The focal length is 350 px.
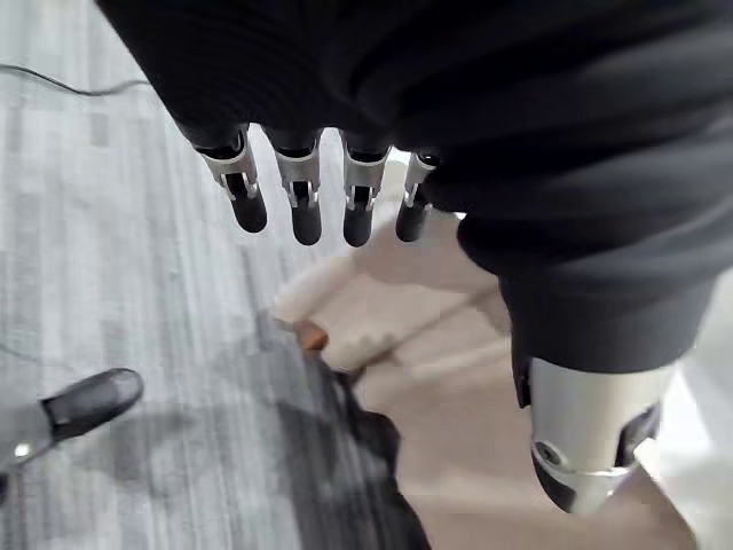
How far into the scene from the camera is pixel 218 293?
613 mm

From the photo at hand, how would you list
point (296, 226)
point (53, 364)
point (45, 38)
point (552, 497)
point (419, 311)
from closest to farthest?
point (552, 497) < point (296, 226) < point (419, 311) < point (53, 364) < point (45, 38)

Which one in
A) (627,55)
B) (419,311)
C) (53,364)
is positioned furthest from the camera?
(53,364)

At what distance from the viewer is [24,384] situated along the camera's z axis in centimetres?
46.9

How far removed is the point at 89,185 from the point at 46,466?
43.5 centimetres

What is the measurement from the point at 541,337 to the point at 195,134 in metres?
0.11

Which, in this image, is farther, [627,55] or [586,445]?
[586,445]

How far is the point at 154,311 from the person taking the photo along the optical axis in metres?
0.56

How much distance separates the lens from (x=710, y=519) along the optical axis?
0.18 m

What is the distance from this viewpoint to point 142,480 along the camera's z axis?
0.49m

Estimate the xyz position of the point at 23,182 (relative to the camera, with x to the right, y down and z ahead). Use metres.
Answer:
(-0.565, -0.166, 0.550)

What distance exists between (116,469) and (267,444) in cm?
20.2

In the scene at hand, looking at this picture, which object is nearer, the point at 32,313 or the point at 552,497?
the point at 552,497

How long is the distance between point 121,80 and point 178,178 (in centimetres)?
23.8

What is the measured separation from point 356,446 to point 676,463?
50.8cm

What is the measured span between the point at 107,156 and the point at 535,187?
0.79 metres

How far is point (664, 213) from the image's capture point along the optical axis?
0.144 feet

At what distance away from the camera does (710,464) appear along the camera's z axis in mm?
184

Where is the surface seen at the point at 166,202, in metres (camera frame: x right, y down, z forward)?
(-0.379, -0.152, 0.629)

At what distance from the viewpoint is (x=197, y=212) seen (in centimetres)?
64.6

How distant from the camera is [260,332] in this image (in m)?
0.62

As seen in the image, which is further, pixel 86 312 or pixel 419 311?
pixel 86 312

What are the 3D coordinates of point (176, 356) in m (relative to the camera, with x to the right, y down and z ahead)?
(-0.318, 0.114, 0.555)
